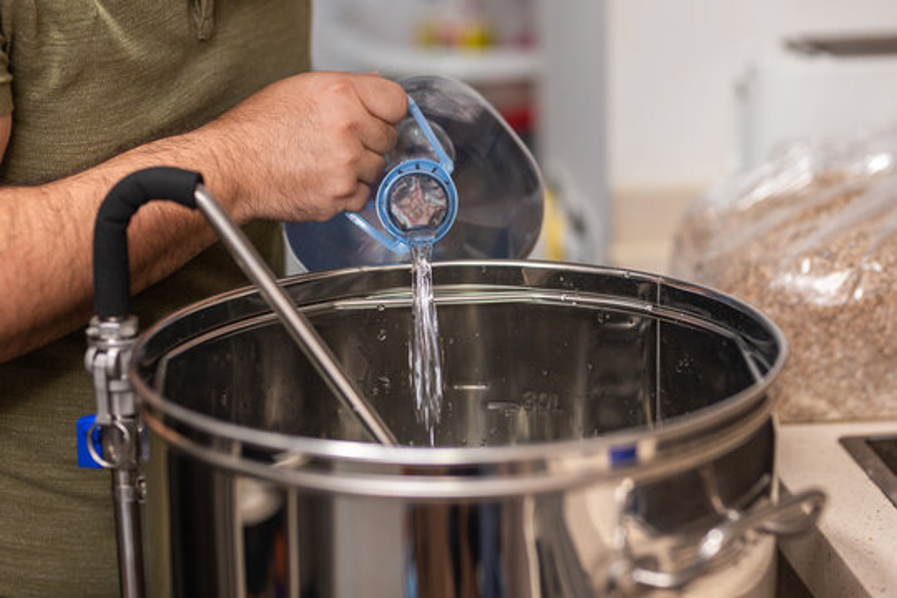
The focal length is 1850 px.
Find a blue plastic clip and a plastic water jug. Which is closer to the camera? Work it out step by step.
Blue plastic clip: pixel (83, 442), depth: about 110.7 cm
Plastic water jug: pixel (436, 190), depth: about 123.2 cm
Comparison: 110.7 < 123.2
Answer: blue plastic clip
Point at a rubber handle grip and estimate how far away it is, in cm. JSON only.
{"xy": [118, 230], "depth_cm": 105.3}
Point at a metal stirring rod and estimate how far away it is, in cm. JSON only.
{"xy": [291, 314], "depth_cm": 105.2}
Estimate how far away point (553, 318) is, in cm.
122.2
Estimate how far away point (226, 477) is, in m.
0.969
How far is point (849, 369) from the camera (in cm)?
136.9
